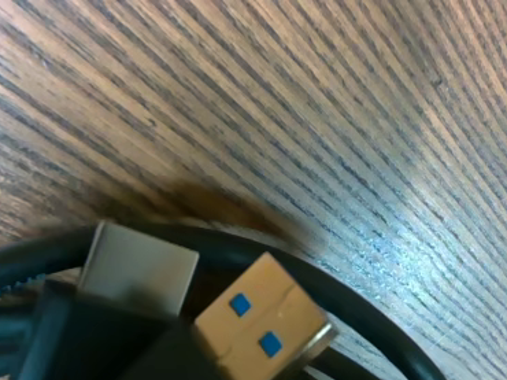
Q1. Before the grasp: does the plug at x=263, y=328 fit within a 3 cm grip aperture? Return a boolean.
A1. true

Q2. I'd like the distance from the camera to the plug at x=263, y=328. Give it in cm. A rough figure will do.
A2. 7 cm

